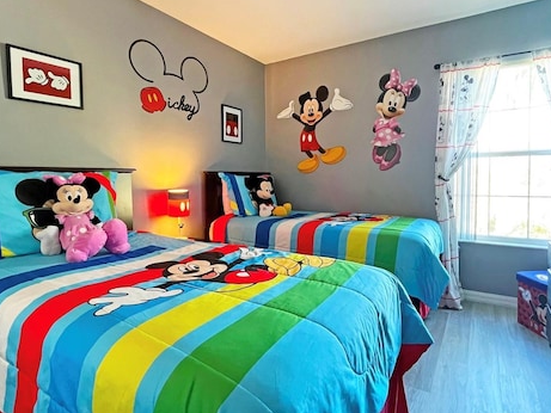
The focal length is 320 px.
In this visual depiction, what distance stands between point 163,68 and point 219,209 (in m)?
1.43

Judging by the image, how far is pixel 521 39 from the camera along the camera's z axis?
2.54 meters

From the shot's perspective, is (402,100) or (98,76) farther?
(402,100)

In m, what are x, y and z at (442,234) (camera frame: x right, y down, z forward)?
(1.58, 0.26, 2.91)

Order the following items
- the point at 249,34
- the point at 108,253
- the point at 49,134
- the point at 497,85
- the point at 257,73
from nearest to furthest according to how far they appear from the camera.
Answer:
the point at 108,253
the point at 49,134
the point at 497,85
the point at 249,34
the point at 257,73

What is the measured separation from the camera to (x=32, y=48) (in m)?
2.08

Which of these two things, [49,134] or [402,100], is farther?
[402,100]

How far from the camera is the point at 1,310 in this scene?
3.88 feet

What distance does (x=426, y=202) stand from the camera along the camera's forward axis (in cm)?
311

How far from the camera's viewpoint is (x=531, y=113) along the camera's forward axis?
2.62 meters

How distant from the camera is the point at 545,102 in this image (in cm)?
253

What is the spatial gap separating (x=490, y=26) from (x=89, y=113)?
11.2ft

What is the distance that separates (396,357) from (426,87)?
2684mm

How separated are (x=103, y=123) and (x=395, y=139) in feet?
8.71

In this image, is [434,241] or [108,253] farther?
[434,241]

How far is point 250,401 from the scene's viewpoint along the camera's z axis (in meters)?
0.67

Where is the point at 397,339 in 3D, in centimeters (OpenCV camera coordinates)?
(50, 53, 129)

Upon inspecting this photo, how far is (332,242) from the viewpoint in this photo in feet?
8.21

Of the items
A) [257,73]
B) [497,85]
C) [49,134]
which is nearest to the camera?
[49,134]

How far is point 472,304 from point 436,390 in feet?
4.64

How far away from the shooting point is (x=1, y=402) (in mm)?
1160

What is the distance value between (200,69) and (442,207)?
8.93 feet

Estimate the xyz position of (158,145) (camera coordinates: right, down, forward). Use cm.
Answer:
(-102, -55, 287)
